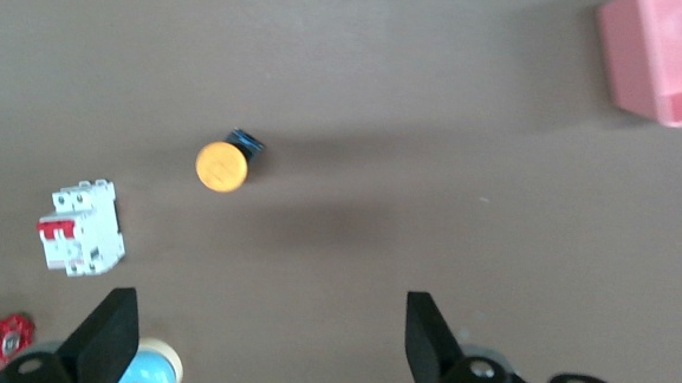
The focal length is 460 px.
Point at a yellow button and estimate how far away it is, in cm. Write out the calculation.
Position in the image: (221, 163)
Endpoints: (196, 167), (247, 167)
Apparent span = 247 - 196 = 51 px
Real span ≈ 4.0 cm
Depth = focal length * real span / apparent span = 460 * 4.0 / 51 = 36.1 cm
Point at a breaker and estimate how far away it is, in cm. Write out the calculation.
Position in the image: (82, 238)
Endpoints: (72, 187), (87, 275)
Apparent span = sqrt((87 - 72)^2 + (275 - 187)^2) = 89 px
Real span ≈ 8.0 cm
Depth = focal length * real span / apparent span = 460 * 8.0 / 89 = 41.3 cm
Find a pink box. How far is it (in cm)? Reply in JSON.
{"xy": [641, 23], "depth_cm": 33.2}
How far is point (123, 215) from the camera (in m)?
0.448
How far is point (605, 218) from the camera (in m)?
0.417
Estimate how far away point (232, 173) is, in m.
0.355
